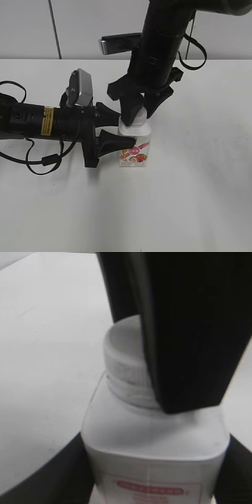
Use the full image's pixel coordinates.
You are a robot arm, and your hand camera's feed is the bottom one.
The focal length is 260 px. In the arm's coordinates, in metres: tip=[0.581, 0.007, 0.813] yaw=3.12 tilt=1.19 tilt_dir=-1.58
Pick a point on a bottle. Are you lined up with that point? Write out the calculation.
Bottle: pixel (155, 451)
Spot straight below the gripper: (153, 445)
Offset right in the picture ≈ 0.000 m
Offset up in the picture ≈ -0.018 m
Picture right, in the arm's axes = (cos(yaw), sin(yaw)) = (cos(3.12), sin(3.12)) = (-1.000, 0.022)
Picture up, in the arm's axes = (-sin(yaw), cos(yaw)) = (-0.022, -1.000)
Move = offset right * picture right + offset up * picture up = 0.000 * (-1.000, 0.022) + (-0.018) * (-0.022, -1.000) = (0.000, 0.018) m
Target = tip + move = (0.581, 0.007) + (0.000, 0.018) = (0.581, 0.025) m
Length of the move = sqrt(0.000^2 + 0.018^2) = 0.018 m
Lined up (within 0.02 m)? 0.018 < 0.02, so yes
